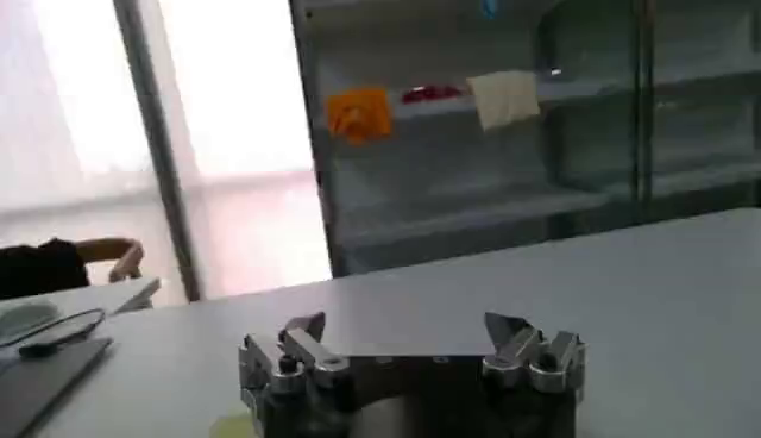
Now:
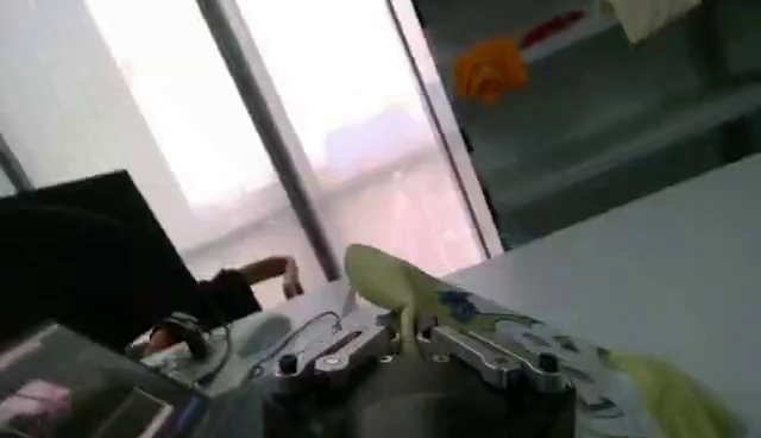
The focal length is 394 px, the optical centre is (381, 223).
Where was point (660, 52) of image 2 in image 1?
[520, 143]
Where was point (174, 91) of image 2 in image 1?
[49, 34]
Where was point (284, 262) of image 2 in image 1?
[128, 247]
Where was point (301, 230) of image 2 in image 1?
[164, 220]
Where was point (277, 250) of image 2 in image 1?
[130, 232]
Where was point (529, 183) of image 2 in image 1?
[377, 227]
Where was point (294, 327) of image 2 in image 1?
[59, 317]
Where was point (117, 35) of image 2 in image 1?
out of view
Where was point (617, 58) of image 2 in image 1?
[486, 137]
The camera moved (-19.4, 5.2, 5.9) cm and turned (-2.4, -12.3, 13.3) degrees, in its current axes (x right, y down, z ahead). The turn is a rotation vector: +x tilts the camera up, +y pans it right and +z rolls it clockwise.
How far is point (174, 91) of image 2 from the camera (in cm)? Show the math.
Match in image 1: (49, 34)
Lens distortion: small
Without the rotation = (49, 34) rotated by (2.4, 12.3, -13.3) degrees = (139, 105)
Disparity in x = 139 - 174 = -35 px
Pixels from centre = 139 - 381 = -242 px
Depth = (focal length · move right - pixels from centre · move ahead) / disparity = (394 · (-19.4) - (-242) · 5.9) / (-35) = (-7643.6 - (-1427.8)) / (-35) = -6215.8 / (-35) = 177.6 cm
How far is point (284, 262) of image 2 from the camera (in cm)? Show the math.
Match in image 1: (128, 247)
Lens distortion: small
Without the rotation = (128, 247) rotated by (2.4, 12.3, -13.3) degrees = (243, 271)
Disparity in x = 243 - 284 = -41 px
Pixels from centre = 243 - 381 = -138 px
Depth = (focal length · move right - pixels from centre · move ahead) / disparity = (394 · (-19.4) - (-138) · 5.9) / (-41) = (-7643.6 - (-814.2)) / (-41) = -6829.4 / (-41) = 166.6 cm
